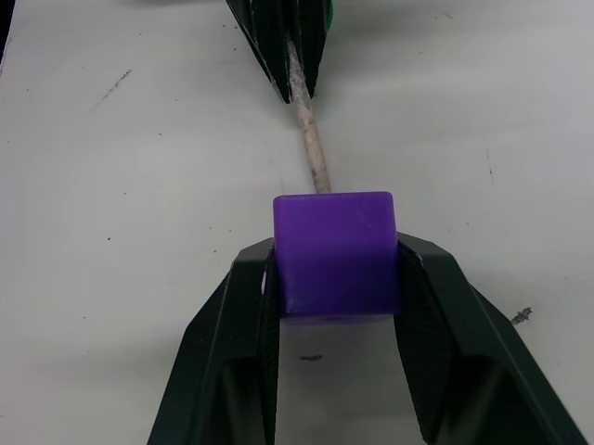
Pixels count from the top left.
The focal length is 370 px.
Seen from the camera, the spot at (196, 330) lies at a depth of 6 centimetres.
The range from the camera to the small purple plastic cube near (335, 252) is 8 centimetres.
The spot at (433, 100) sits 13 centimetres from the camera.
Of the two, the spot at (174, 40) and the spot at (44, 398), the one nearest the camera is the spot at (44, 398).
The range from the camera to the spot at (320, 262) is 8 centimetres.
